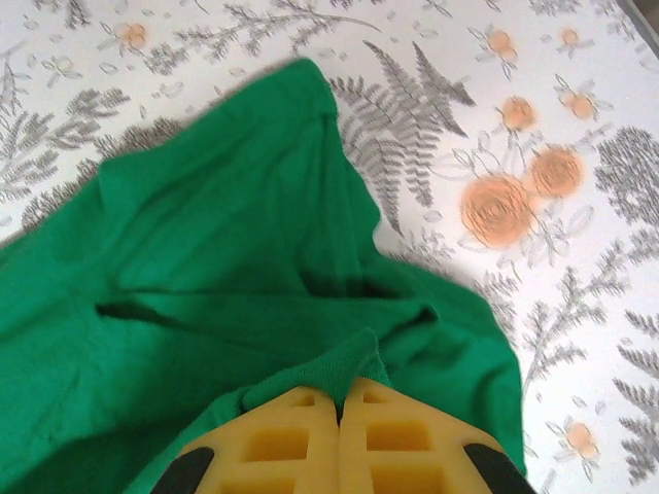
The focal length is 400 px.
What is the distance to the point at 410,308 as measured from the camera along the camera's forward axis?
18.9cm

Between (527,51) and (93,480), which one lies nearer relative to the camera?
(93,480)

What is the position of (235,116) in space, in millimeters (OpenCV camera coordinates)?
(-51, -68, 210)

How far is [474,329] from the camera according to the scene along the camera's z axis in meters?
0.199

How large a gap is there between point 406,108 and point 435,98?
1.8cm

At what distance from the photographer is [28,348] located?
0.193 metres

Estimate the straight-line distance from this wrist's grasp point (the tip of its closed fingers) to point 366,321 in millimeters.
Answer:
98

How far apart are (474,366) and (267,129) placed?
16.2 centimetres

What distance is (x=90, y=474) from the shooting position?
0.618 ft

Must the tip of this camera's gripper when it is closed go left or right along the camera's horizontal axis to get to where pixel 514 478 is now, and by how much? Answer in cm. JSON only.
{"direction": "right", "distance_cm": 2.4}

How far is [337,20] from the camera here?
8.99 inches

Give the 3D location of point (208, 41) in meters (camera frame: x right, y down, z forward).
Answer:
(-0.070, -0.115, 0.224)

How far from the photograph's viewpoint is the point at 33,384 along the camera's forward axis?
0.635ft

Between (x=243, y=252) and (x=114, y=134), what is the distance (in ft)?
0.326

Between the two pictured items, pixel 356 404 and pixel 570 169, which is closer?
pixel 356 404

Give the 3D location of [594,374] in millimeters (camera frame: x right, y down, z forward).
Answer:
(143, 69, 216)

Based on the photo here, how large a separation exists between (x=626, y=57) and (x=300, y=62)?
19.1 cm

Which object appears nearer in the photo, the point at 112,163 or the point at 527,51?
the point at 112,163

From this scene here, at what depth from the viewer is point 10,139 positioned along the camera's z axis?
0.707ft

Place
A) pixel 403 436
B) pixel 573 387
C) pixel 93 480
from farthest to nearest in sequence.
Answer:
pixel 573 387
pixel 93 480
pixel 403 436

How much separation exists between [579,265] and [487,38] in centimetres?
13.9

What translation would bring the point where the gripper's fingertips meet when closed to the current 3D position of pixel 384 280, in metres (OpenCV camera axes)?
(0.025, -0.019, 0.107)

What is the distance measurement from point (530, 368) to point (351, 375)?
0.557ft

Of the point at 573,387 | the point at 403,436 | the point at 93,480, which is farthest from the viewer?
the point at 573,387

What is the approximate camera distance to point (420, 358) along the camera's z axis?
0.645ft

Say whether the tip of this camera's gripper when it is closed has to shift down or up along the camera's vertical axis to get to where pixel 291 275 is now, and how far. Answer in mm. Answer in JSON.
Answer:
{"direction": "up", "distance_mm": 21}

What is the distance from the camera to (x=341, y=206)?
205 mm
